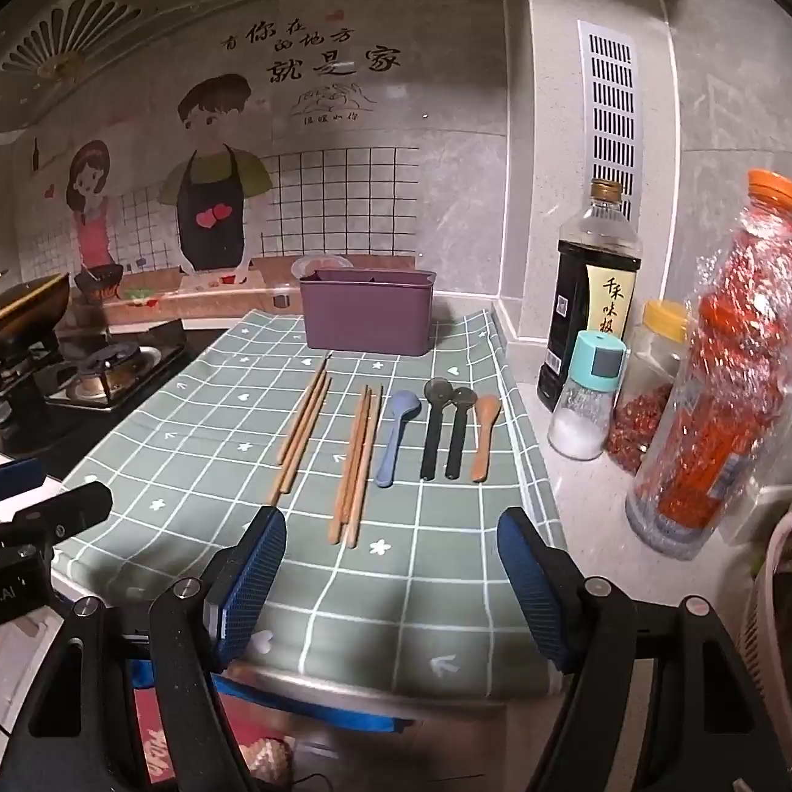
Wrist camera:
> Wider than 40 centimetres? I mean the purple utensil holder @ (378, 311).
nope
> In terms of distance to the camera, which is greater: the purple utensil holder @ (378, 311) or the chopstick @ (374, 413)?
purple utensil holder
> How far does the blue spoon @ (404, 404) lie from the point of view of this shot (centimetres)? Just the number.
41.8
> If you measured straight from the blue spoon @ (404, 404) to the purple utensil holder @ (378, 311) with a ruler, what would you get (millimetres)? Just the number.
159
